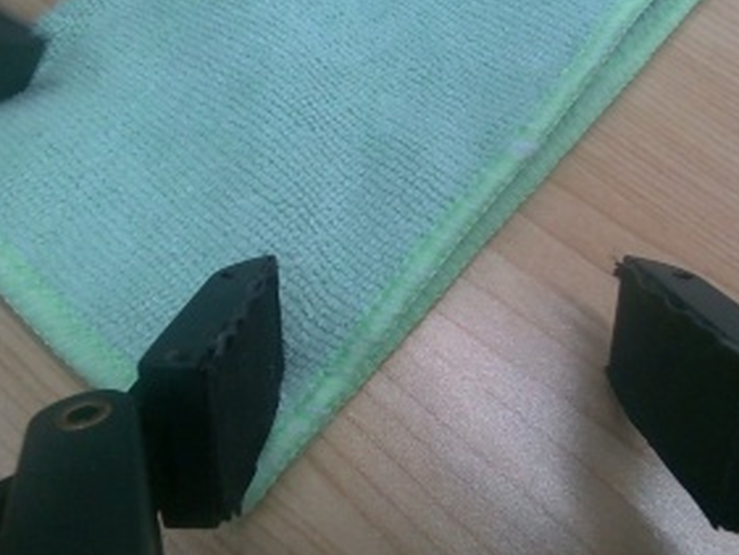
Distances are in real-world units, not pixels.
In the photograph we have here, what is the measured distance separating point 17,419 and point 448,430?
79 millimetres

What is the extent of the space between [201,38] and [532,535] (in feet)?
0.409

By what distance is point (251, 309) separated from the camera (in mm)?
78

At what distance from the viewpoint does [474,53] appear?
124 mm

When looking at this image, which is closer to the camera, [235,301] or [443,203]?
[235,301]

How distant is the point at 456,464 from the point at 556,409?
0.068ft

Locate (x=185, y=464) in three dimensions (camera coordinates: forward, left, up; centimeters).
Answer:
(6.7, 2.1, -2.1)

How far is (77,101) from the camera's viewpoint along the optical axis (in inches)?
5.10

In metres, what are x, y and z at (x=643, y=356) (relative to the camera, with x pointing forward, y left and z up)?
(0.080, -0.039, -0.011)

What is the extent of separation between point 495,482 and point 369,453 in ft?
0.073

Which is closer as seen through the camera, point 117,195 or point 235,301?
point 235,301

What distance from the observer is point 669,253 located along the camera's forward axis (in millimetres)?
114

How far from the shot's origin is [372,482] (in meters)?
0.099

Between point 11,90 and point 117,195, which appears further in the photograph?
point 11,90

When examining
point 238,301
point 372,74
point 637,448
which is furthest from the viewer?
point 372,74

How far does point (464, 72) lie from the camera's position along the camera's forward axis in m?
0.122

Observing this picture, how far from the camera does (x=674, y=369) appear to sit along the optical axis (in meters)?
0.073

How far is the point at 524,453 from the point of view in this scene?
0.100m

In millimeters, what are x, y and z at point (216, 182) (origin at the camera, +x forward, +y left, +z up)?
(111, 29, 18)

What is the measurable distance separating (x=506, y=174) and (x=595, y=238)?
0.023 m

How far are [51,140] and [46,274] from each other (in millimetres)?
33

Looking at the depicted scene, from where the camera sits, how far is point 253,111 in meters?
0.120

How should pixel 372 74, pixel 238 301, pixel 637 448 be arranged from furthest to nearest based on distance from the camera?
pixel 372 74 → pixel 637 448 → pixel 238 301
